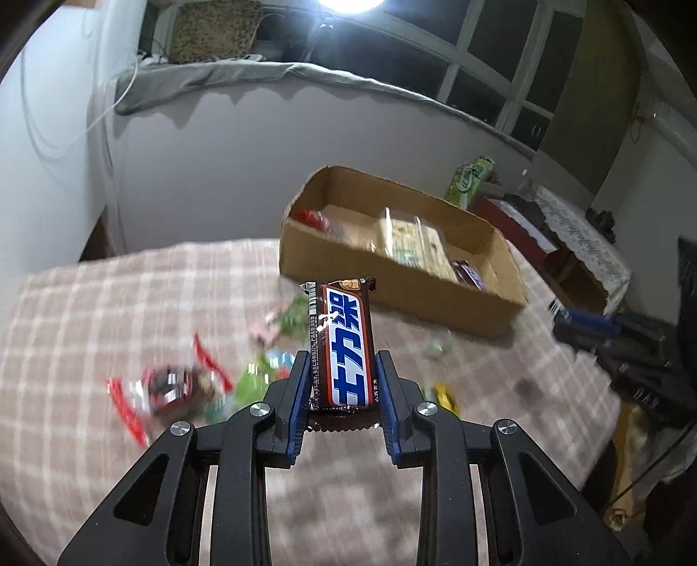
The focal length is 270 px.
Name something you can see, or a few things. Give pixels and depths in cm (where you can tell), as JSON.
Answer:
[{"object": "checked tablecloth", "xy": [87, 314]}, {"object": "red-ended sweet", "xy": [168, 385], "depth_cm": 13.6}, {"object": "open cardboard box", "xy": [392, 279], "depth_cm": 23.0}]

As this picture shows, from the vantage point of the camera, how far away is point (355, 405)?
95 mm

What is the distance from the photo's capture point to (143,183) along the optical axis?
48.4cm

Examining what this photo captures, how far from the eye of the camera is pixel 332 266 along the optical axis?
0.772ft

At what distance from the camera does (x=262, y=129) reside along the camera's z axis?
0.53m

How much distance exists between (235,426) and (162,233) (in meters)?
0.73

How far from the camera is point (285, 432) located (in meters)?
0.07

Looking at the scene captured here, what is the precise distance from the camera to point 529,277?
0.39m

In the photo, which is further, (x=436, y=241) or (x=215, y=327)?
(x=436, y=241)

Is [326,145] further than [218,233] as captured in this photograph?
No

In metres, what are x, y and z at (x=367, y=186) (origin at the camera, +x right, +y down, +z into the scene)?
(0.032, -0.139, 0.345)

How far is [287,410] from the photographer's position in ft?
0.26

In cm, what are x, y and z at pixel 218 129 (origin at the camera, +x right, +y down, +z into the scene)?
(-28.4, -36.5, 48.5)

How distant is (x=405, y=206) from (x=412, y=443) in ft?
1.09

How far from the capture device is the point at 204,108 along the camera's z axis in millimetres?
432

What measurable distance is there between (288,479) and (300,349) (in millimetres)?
104

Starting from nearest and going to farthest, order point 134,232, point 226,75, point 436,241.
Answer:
1. point 436,241
2. point 226,75
3. point 134,232

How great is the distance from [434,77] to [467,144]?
90.2 cm
